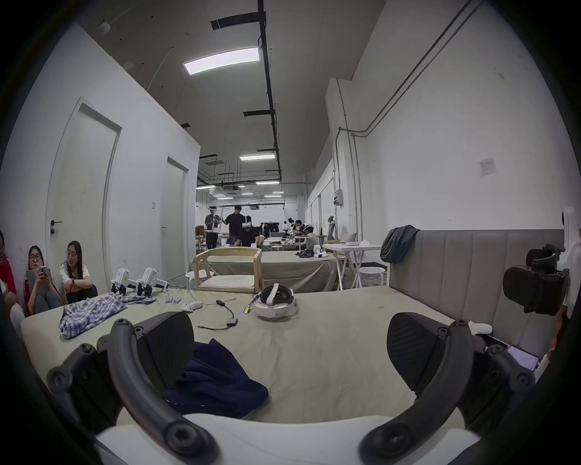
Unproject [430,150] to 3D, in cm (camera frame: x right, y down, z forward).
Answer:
(197.1, -116.7, 170.9)

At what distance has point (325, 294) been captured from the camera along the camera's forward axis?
101.0cm

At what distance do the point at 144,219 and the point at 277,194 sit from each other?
5.960 metres

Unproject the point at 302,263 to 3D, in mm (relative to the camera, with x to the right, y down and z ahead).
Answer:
(146, 379, 2122)

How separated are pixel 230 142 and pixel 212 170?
1.909 m

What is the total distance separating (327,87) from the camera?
4029 millimetres

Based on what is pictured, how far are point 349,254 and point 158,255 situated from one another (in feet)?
10.300

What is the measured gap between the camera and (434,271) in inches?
24.52

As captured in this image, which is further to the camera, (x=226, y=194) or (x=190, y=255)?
(x=226, y=194)

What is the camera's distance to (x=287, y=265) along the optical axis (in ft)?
6.903

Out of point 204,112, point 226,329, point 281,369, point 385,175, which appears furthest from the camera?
point 204,112

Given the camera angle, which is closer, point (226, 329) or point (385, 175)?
point (226, 329)

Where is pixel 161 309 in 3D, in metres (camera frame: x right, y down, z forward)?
(-0.678, 0.399, 0.678)

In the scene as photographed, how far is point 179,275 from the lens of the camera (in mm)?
3058

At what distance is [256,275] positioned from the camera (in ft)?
4.233

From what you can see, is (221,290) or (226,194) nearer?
(221,290)

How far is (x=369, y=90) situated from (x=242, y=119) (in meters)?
4.426

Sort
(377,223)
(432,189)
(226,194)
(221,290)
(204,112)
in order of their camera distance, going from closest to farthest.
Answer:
(221,290)
(432,189)
(377,223)
(204,112)
(226,194)

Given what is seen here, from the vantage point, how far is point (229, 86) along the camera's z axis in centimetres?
356.1

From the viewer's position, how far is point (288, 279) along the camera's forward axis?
6.883 feet

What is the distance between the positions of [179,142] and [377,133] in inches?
167.05

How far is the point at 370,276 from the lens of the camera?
1597 millimetres

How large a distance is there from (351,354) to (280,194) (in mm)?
7446
